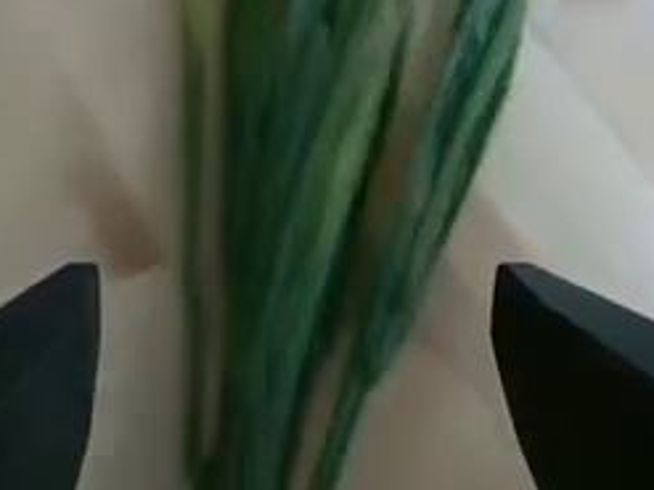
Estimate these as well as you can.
Seen from the camera, the surface at <54, 229> lies at a depth of 0.14 metres.
Depth-wise, of the surface at <475, 199> and the surface at <125, 385>, the nearer is the surface at <125, 385>.
Weighing the surface at <218, 260> against the surface at <424, 30> for camera distance, the nearer is the surface at <218, 260>.
In camera coordinates, the surface at <17, 250> has a depth of 0.14 metres.
Relative to the camera, the surface at <446, 202> sits at a depth of 0.15 metres.
